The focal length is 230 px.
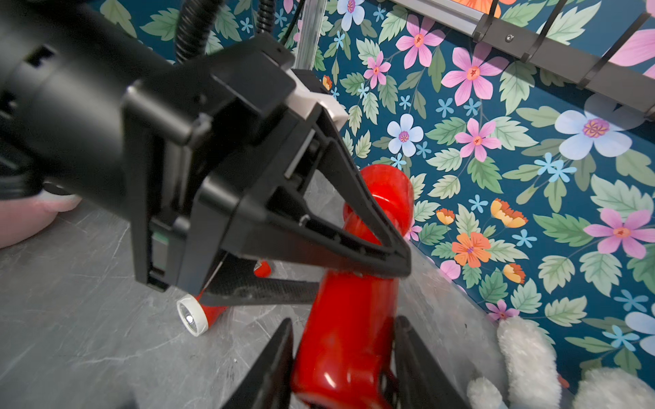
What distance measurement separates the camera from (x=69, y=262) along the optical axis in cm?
29.8

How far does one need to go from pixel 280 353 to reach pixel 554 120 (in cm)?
46.3

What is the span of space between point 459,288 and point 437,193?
0.669 ft

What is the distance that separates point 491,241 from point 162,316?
0.544 metres

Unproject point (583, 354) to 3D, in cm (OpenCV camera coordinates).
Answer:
(41.9, 24.9, 39.1)

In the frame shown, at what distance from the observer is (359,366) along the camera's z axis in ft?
0.239

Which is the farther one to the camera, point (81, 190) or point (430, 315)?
point (430, 315)

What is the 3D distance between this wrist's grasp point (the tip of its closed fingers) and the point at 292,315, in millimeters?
284

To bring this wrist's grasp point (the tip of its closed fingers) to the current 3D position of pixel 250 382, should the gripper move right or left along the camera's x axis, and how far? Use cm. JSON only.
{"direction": "left", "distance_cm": 2.4}

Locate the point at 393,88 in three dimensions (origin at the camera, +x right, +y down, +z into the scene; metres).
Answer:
(0.118, -0.221, 0.494)

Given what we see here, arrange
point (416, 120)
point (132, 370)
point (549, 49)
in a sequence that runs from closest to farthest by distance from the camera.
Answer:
point (132, 370), point (549, 49), point (416, 120)

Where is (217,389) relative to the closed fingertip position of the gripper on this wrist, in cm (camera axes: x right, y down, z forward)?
(-13.8, 15.2, 16.6)

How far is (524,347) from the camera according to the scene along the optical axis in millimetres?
348

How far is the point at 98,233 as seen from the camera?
1.097 feet

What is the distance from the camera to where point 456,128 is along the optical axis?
43.3 centimetres

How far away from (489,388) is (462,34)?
0.507m

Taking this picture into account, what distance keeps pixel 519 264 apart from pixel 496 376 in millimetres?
184

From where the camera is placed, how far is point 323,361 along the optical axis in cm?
7.4

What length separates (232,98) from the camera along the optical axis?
0.207 feet

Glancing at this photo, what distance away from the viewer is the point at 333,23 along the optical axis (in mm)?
546

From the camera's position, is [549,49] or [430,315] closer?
[549,49]

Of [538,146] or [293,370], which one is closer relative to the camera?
[293,370]

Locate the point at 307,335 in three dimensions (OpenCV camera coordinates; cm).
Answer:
(-1.1, 4.6, 8.3)

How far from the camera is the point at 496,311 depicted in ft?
1.534

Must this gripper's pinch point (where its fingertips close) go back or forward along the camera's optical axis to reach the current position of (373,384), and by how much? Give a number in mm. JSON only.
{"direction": "back", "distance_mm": 24}

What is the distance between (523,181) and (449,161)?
12.3 cm

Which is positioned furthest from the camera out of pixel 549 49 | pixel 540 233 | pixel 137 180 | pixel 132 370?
pixel 540 233
